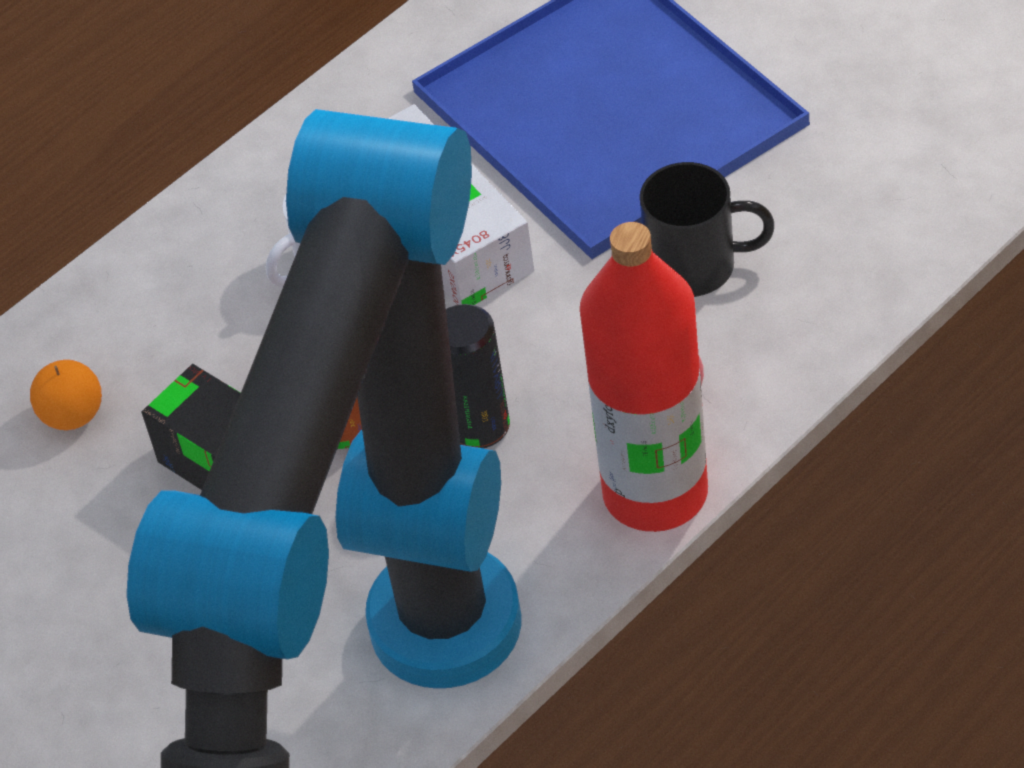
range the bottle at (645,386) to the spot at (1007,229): 48 centimeters
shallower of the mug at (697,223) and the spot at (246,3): The mug at (697,223)
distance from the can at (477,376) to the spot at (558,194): 31 centimeters
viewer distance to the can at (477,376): 221 centimeters
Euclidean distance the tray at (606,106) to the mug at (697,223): 18 centimeters
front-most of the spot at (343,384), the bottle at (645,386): The spot at (343,384)
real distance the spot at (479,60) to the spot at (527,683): 70 centimeters
